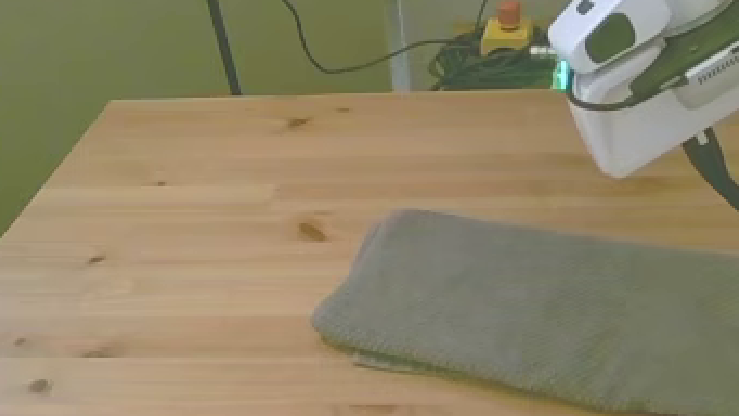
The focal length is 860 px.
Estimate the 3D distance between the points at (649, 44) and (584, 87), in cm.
4.7
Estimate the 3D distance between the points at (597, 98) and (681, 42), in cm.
6.2
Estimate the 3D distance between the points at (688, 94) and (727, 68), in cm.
2.9
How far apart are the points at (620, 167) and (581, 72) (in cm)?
7.7
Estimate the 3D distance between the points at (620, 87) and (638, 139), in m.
0.037
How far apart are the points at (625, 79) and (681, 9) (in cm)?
5.7
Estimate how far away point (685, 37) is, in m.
0.524
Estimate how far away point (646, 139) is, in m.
0.553
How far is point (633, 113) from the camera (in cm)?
54.6
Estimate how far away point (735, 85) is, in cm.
55.0
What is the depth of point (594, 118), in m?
0.537
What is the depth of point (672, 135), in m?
0.555
